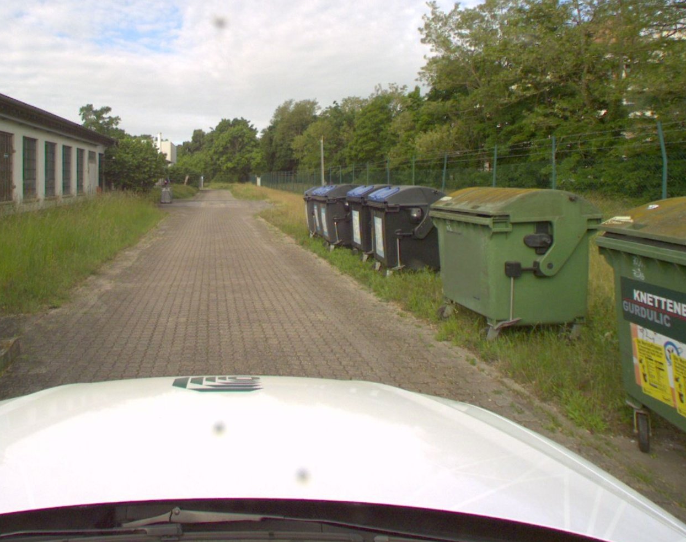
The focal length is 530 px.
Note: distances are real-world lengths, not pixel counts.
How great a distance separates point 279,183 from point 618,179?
41.9 m

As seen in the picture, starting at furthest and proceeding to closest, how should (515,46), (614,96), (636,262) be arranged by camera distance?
(515,46)
(614,96)
(636,262)

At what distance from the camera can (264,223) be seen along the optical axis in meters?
21.5

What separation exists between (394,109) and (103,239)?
187 feet

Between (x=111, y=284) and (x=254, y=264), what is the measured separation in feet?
10.1

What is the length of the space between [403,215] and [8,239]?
5651 mm

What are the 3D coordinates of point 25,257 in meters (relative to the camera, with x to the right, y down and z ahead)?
(-4.77, -0.12, 7.32)

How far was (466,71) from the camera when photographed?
41900 mm

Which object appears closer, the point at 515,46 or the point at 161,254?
the point at 161,254

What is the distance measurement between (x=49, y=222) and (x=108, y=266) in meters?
1.54

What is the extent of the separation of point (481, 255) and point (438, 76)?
38031mm

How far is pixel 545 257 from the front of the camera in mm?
5348

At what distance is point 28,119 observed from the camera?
16500mm

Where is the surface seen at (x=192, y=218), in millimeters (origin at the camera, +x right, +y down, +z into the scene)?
(-6706, -2189, 23103)

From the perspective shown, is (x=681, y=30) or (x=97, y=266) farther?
(x=681, y=30)

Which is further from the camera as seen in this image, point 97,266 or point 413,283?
point 97,266

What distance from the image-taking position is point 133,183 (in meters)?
28.6

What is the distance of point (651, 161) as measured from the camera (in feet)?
93.3

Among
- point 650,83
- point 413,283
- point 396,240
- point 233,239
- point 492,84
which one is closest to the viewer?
point 413,283

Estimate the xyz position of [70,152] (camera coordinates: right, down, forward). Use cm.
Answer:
(-1270, -527, 2255)

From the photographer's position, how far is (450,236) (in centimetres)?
592

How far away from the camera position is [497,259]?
5341mm

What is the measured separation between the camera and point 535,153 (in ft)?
118
